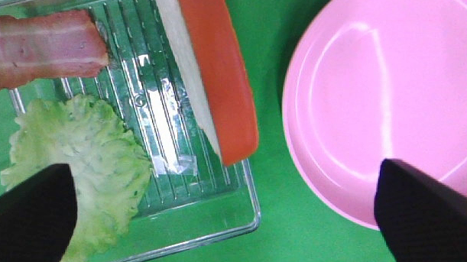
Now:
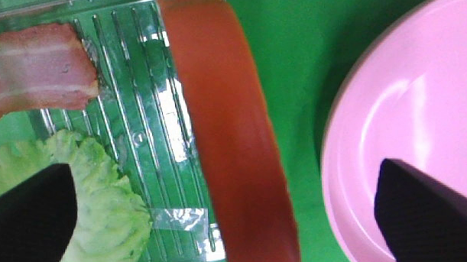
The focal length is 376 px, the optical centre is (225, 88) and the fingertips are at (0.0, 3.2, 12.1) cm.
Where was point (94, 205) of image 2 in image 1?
[105, 154]
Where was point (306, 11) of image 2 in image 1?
out of view
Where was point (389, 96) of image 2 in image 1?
[332, 45]
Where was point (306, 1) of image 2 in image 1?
out of view
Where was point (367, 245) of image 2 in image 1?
[318, 173]
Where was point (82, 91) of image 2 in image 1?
[95, 62]
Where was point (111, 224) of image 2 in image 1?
[119, 169]
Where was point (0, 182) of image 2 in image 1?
[36, 125]
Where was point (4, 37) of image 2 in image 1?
[36, 20]
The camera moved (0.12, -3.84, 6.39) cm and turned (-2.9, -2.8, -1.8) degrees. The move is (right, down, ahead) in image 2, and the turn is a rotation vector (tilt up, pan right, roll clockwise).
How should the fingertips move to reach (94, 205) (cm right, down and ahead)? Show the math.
In image 1: (105, 154)
Lens distortion: small
Without the rotation = (105, 154) rotated by (2.9, 2.8, 1.8) degrees = (124, 130)
Shift in y = 130 - 205 = -75 px
Pixels from centre = 130 - 88 = 42 px
Depth = (focal length × move down - pixels from centre × move ahead) / shift = (376 × (-3.84) - 42 × 6.39) / (-75) = (-1443.84 - 268.38) / (-75) = -1712.22 / (-75) = 22.8 cm
Right of the camera = (x - centre x) × depth / focal length = (94 - 225) × 22.8 / 376 = -7.9 cm
Down from the camera = (y - centre y) × depth / focal length = (205 - 88) × 22.8 / 376 = 7.1 cm
From the fingertips = (right, down, depth) - fingertips = (-7.9, 7.1, 22.8) - (0.0, 3.2, 12.1) = (-7.9, 3.9, 10.7) cm
Is that point where the fingertips would close? no
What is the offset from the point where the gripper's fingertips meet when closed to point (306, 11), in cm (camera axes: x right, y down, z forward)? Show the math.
In image 1: out of view, so can't triangulate
Estimated depth ≈ 21.7 cm
Right of the camera = (x - centre x) × depth / focal length = (306 - 225) × 21.7 / 376 = 4.7 cm
Down from the camera = (y - centre y) × depth / focal length = (11 - 88) × 21.7 / 376 = -4.4 cm
From the fingertips = (right, down, depth) - fingertips = (4.7, -4.4, 21.7) - (0.0, 3.2, 12.1) = (4.7, -7.6, 9.6) cm
Is that point where the fingertips would close? no
